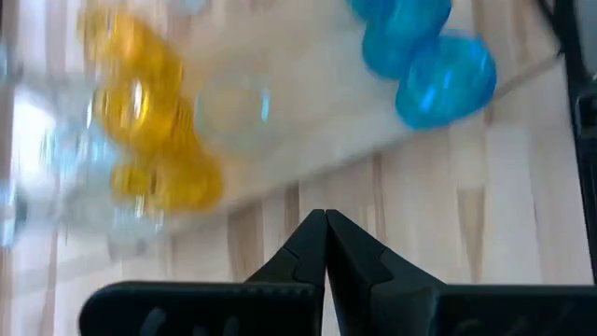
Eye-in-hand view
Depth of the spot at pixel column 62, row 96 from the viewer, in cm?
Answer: 40.1 cm
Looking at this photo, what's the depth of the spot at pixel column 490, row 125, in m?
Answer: 0.350 m
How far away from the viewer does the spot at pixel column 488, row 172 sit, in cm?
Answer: 34.6 cm
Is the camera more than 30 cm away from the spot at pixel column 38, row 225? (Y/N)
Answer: Y
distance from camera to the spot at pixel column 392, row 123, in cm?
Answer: 31.7 cm
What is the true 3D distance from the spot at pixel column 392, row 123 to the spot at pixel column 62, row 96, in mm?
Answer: 426 mm
